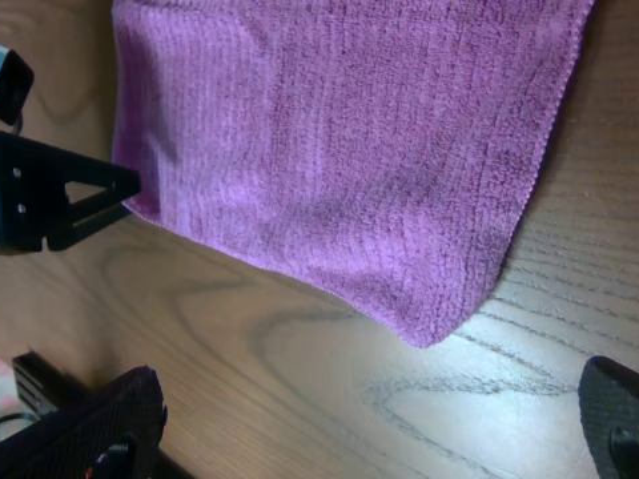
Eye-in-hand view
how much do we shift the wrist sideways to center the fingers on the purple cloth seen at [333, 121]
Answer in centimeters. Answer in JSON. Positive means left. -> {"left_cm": 1.5}
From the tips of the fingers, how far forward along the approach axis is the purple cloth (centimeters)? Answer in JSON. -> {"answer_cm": 14.9}
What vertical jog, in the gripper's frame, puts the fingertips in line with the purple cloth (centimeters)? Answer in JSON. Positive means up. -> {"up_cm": 3.4}
